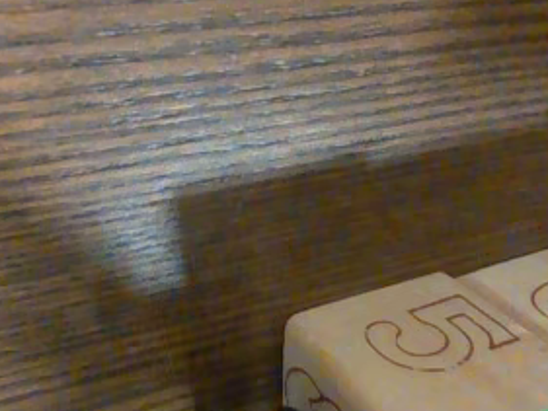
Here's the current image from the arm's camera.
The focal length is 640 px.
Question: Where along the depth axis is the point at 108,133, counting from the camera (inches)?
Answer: approximately 2.7 inches

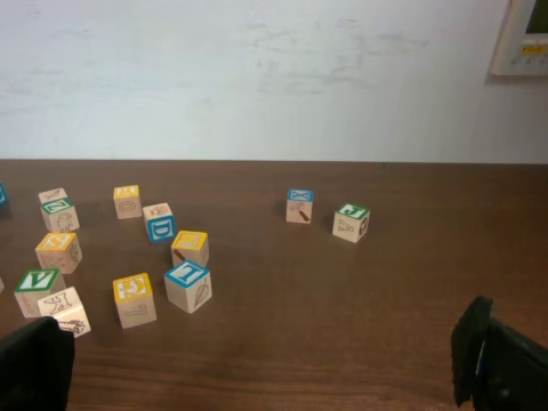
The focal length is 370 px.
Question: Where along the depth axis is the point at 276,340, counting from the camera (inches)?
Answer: approximately 12.1 inches

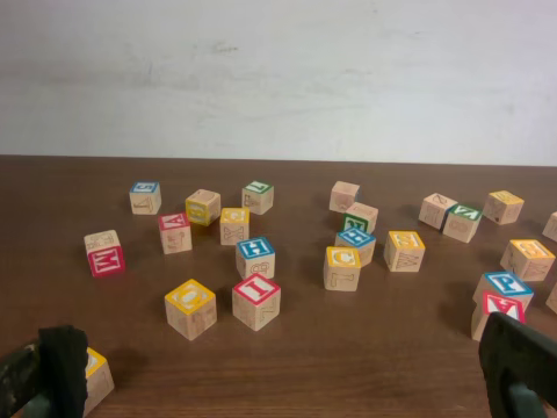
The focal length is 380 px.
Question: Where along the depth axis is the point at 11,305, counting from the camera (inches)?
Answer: approximately 12.9 inches

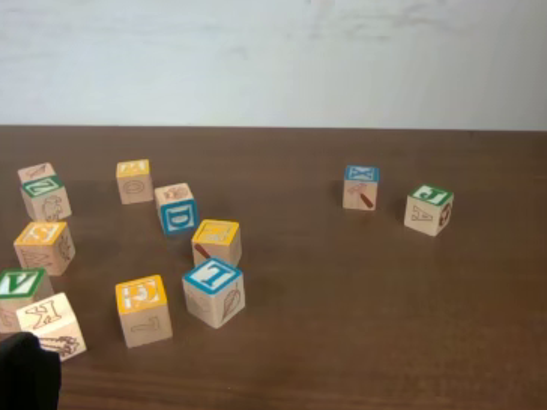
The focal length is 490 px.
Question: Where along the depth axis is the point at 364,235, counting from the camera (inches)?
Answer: approximately 16.9 inches

